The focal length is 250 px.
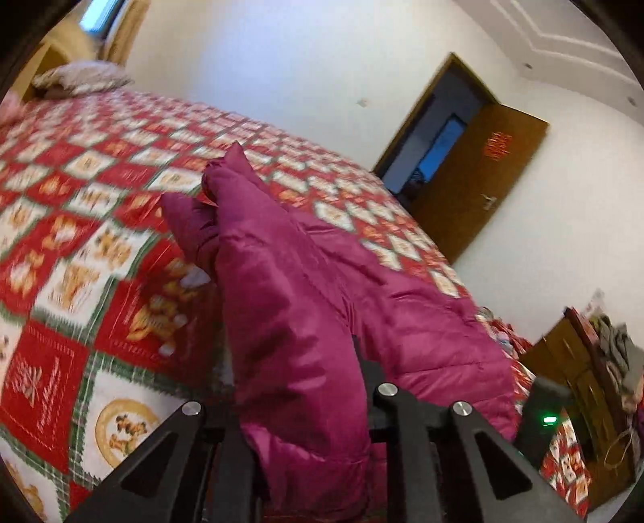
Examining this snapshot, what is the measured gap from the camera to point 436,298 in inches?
12.74

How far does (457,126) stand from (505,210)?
2.586m

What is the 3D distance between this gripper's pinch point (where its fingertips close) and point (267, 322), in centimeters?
5.9

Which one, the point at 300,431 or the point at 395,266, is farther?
the point at 395,266

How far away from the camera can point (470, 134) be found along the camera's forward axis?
2055 millimetres

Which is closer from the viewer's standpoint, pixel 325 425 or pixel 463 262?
pixel 325 425

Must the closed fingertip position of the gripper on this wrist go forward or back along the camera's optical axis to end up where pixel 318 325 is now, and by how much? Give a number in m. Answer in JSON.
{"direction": "back", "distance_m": 0.051}

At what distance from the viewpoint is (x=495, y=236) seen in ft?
5.987

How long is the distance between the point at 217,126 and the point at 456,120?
433.7cm

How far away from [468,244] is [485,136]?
3.997 ft

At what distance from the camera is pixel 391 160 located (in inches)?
149.23

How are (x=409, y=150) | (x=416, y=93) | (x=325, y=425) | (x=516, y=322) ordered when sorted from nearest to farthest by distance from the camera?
(x=325, y=425), (x=516, y=322), (x=416, y=93), (x=409, y=150)

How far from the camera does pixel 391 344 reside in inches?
8.95

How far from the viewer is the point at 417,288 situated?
0.313m

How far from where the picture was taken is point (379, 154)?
2.124 meters

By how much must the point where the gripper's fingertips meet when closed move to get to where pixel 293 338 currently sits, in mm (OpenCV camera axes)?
(-9, -16, -56)

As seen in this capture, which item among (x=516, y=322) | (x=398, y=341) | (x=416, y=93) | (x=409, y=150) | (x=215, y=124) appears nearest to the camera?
(x=398, y=341)

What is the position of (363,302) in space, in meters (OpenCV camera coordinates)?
(0.040, 0.026, 0.253)

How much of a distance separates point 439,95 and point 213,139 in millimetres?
4230

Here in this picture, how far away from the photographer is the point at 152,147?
0.362 metres

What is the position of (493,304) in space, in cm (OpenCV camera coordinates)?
(141.4, 23.5, 171.5)

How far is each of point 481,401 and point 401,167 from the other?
4.398 m

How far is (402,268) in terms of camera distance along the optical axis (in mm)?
467

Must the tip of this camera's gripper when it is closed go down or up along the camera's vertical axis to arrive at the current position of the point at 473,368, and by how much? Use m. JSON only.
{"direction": "down", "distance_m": 0.073}

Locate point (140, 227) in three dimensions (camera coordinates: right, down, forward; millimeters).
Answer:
(-205, -54, 215)

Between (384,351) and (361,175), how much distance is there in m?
0.943

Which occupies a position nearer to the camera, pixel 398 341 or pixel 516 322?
pixel 398 341
